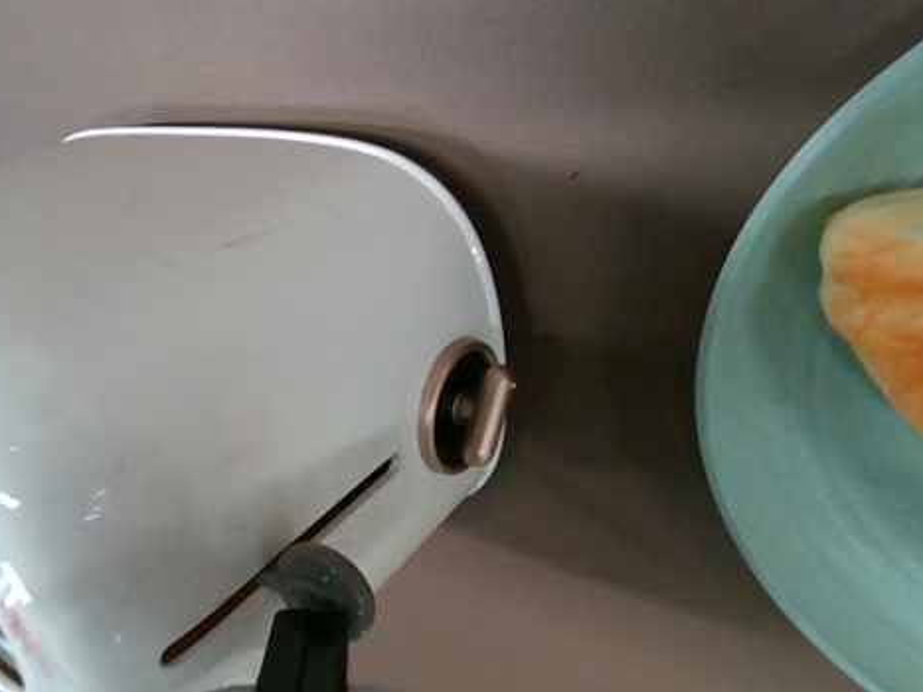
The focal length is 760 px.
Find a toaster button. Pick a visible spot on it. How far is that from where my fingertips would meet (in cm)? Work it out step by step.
Where the fingertips would meet: at (318, 641), depth ≈ 15.5 cm
Toaster button: at (321, 588), depth ≈ 15.7 cm
Forward = object depth - fingertip depth = 15.7 - 15.5 = 0.2 cm
Right of the fingertips ≈ 0.0 cm
Down from the fingertips ≈ -1.0 cm
Straight-line distance = √(forward² + right² + down²) = √(0.2² + 0.0² + (-1.0)²) = 1.0 cm
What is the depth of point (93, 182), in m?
0.228
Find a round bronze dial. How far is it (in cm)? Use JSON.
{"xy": [465, 406], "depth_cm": 21.3}
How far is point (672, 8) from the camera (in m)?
0.176
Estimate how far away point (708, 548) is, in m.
0.241
